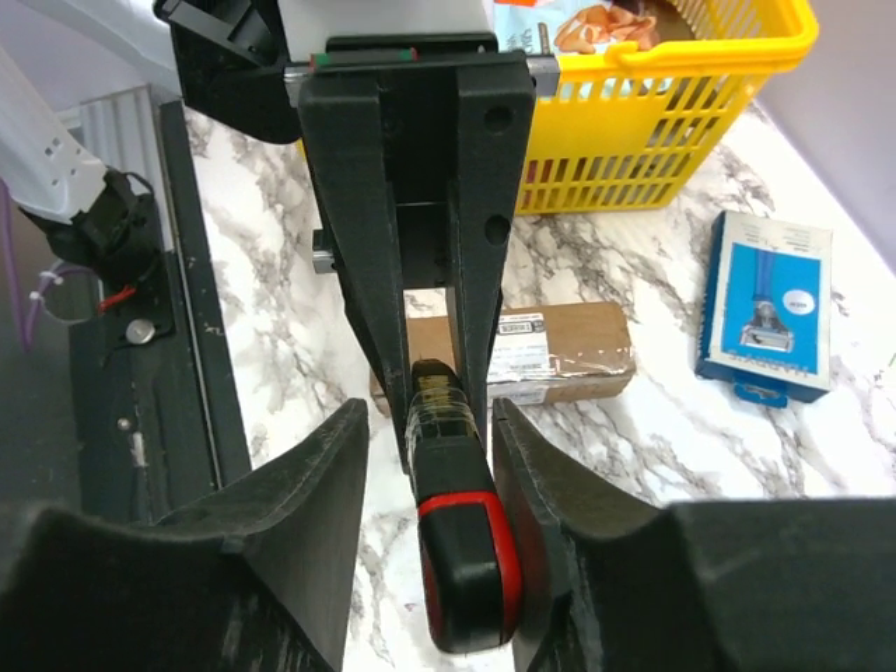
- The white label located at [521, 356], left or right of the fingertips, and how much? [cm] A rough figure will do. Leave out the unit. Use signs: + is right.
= 7
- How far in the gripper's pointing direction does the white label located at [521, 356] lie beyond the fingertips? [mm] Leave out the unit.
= 222
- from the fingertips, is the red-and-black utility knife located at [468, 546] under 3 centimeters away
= No.
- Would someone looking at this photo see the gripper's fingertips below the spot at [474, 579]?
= No.
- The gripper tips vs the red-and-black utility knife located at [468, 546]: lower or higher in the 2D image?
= Higher.
